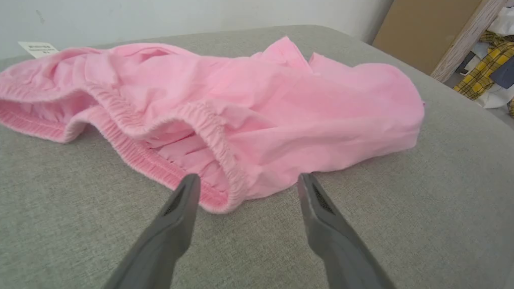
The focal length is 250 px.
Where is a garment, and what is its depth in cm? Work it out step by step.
Position in the image: (272, 97)
Edge pixels: (27, 134), (422, 119)
Apparent span = √((422 - 27)² + (134 - 119)²) = 395 px
Physical span ≈ 29.7 cm
Distance = focal length × physical span / apparent span = 250 × 29.7 / 395 = 18.8 cm
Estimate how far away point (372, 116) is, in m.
0.200
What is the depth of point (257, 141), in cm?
15.8
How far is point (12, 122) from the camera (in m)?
0.165
